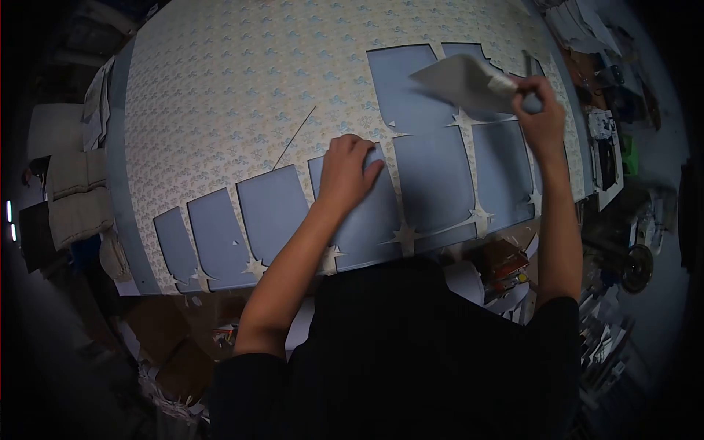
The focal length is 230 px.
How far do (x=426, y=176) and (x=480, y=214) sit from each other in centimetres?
16.1

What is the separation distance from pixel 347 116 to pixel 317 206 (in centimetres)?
20.9

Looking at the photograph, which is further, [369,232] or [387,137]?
[369,232]

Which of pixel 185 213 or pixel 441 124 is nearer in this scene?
pixel 441 124

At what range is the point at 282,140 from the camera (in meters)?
0.450

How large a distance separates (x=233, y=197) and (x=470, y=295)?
115.1 centimetres

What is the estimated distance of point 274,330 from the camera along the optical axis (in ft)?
1.016

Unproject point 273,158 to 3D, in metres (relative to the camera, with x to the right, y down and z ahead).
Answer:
(-0.171, -0.127, 0.457)

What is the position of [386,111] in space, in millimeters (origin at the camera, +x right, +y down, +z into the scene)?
(71, -222, 436)

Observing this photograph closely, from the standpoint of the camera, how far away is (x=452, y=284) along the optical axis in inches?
40.51

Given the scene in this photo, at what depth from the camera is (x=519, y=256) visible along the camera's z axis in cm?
111.7

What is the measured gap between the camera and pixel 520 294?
1274 millimetres

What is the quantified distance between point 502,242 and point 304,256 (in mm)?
1383

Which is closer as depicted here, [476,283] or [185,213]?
[185,213]

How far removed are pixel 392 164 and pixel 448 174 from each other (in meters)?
0.127

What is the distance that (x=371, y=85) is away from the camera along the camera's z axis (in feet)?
1.389

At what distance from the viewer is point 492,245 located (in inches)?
49.94

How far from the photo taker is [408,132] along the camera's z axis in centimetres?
44.4

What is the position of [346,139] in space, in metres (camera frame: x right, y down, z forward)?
(-0.011, -0.136, 0.382)

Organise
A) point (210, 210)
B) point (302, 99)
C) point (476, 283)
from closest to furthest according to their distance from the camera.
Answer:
point (302, 99)
point (210, 210)
point (476, 283)

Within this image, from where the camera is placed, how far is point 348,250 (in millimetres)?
505

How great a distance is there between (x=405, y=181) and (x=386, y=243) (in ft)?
0.456

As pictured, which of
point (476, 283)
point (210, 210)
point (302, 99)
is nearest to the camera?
point (302, 99)
